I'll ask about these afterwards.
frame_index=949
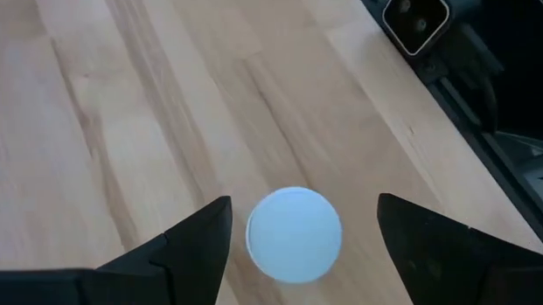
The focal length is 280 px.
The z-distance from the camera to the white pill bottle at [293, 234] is 10.3 centimetres.
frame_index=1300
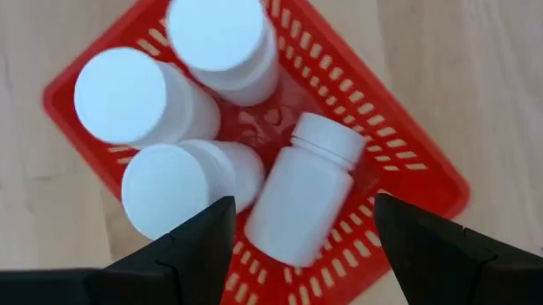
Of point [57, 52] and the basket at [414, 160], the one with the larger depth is point [57, 52].
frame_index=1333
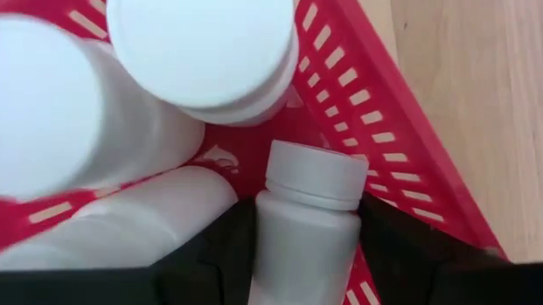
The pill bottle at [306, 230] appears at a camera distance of 8.0 centimetres.
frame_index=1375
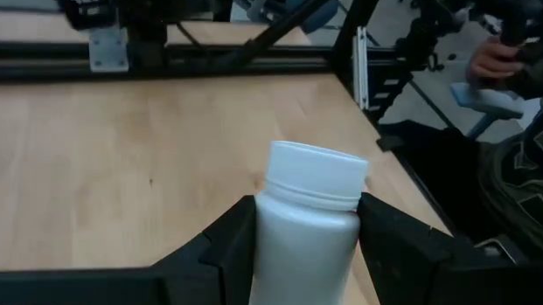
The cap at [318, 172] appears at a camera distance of 8.6 centimetres.
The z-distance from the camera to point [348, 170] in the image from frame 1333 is 8.2 centimetres.
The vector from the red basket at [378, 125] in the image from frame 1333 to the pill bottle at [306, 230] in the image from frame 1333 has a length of 3.7 centimetres.
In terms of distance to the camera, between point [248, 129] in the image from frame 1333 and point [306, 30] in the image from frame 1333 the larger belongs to point [248, 129] in the image from frame 1333.
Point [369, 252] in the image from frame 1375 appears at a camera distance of 8.9 centimetres.
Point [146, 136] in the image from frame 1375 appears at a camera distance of 38.2 centimetres.
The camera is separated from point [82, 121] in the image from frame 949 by 19.3 centimetres.
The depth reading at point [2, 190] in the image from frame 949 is 17.7 centimetres.
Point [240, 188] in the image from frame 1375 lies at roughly 36.7 centimetres from the camera.
